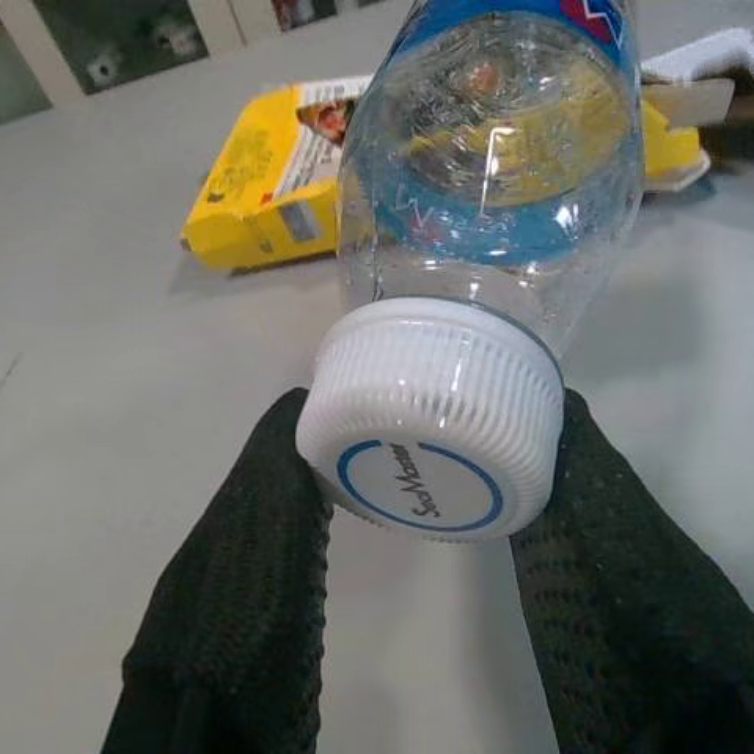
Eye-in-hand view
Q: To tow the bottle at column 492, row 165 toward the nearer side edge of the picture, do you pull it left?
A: no
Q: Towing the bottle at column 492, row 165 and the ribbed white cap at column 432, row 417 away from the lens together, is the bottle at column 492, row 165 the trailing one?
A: no
